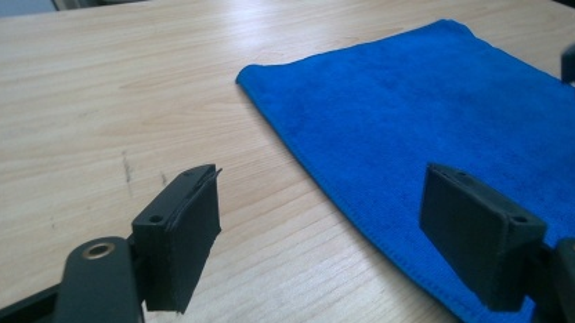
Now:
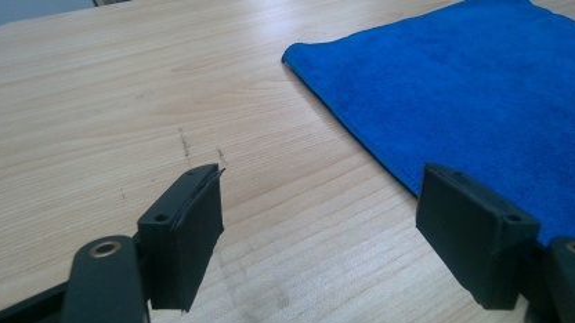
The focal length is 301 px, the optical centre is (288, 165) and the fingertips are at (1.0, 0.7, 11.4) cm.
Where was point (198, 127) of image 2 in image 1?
[143, 150]
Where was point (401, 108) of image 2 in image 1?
[348, 135]
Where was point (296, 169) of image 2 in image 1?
[241, 196]
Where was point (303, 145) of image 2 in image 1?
[250, 172]
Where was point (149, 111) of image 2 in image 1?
[92, 131]
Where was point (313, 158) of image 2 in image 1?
[258, 185]
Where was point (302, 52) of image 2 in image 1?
[256, 75]
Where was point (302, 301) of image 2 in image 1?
out of view
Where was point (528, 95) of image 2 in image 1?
[466, 125]
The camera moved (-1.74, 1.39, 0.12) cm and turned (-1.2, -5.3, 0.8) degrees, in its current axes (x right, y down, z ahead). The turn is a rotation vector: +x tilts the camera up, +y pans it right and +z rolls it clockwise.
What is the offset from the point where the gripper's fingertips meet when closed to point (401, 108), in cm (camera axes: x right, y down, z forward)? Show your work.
In image 1: (348, 135)
Lens distortion: small
With the camera's turn undone = (348, 135) rotated by (1.2, 5.3, -0.8) degrees = (377, 127)
Disparity in x = 377 - 401 = -24 px
Pixels from centre = 377 - 288 = 89 px
Depth = (focal length * move right - pixels from centre * move ahead) / disparity = (301 * (-1.74) - 89 * 0.12) / (-24) = (-523.74 - 10.68) / (-24) = -534.42 / (-24) = 22.3 cm
Right of the camera = (x - centre x) * depth / focal length = (401 - 288) * 22.3 / 301 = 8.4 cm
Down from the camera = (y - centre y) * depth / focal length = (108 - 165) * 22.3 / 301 = -4.2 cm
Offset = (right, down, depth) - fingertips = (8.4, -4.2, 22.3) - (1.0, 0.7, 11.4) = (7.4, -4.9, 10.9) cm
Is that point where the fingertips would close? no
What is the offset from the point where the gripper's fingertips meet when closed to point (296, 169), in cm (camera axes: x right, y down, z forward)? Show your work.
In image 1: (241, 196)
Lens distortion: small
With the camera's turn undone = (241, 196) rotated by (1.2, 5.3, -0.8) degrees = (270, 190)
Disparity in x = 270 - 296 = -26 px
Pixels from centre = 270 - 288 = -18 px
Depth = (focal length * move right - pixels from centre * move ahead) / disparity = (301 * (-1.74) - (-18) * 0.12) / (-26) = (-523.74 - (-2.16)) / (-26) = -521.58 / (-26) = 20.1 cm
Right of the camera = (x - centre x) * depth / focal length = (296 - 288) * 20.1 / 301 = 0.5 cm
Down from the camera = (y - centre y) * depth / focal length = (169 - 165) * 20.1 / 301 = 0.3 cm
Offset = (right, down, depth) - fingertips = (0.5, 0.3, 20.1) - (1.0, 0.7, 11.4) = (-0.5, -0.4, 8.7) cm
Is that point where the fingertips would close? no
